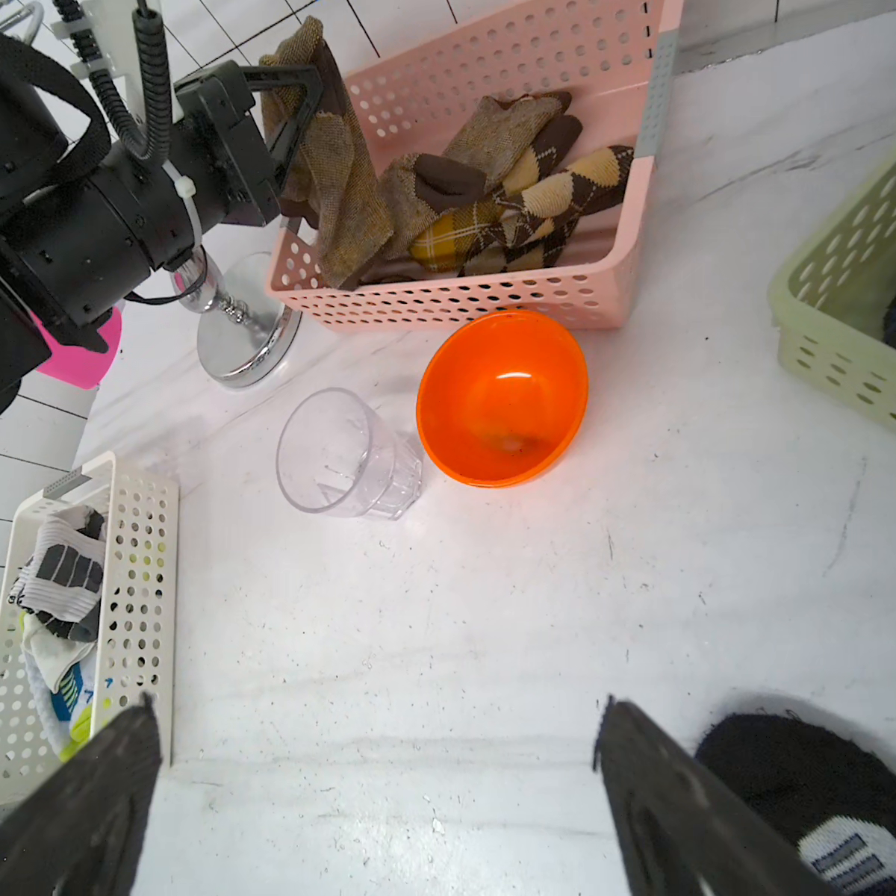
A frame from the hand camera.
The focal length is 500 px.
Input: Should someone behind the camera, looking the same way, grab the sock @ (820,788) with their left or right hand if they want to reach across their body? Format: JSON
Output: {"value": "left"}
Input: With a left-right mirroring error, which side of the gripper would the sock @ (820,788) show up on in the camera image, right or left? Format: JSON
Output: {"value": "left"}
